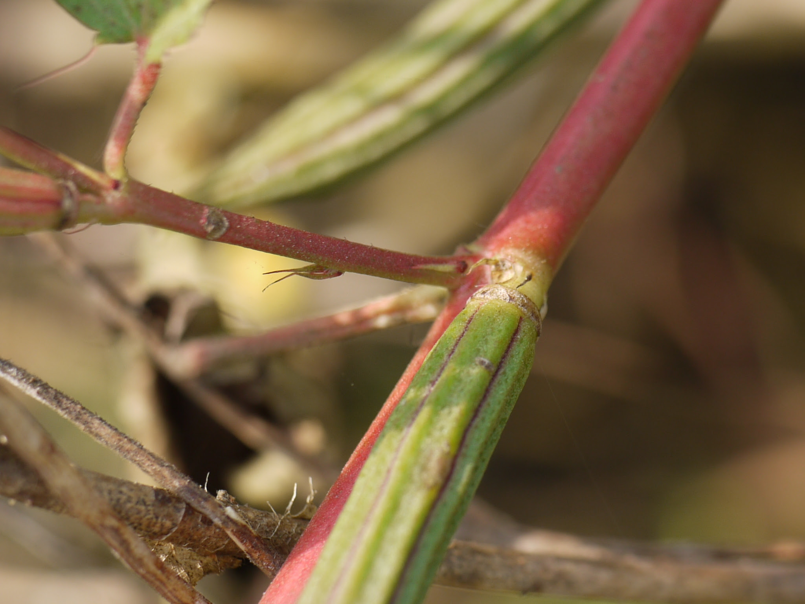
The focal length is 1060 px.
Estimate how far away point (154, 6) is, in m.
0.07
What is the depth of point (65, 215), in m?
0.06
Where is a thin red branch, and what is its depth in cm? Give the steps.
Pixel: (282, 238)
Endpoints: (112, 203), (460, 280)
Size in pixels = sqrt((460 - 112)^2 + (280 - 203)^2) = 356 px
Actual size ≈ 2.2 cm
Depth = focal length * actual size / size in pixels = 1060 * 2.2 / 356 = 6.6 cm
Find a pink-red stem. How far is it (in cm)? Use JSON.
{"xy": [129, 112], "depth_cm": 6.5}
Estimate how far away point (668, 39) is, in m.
0.09
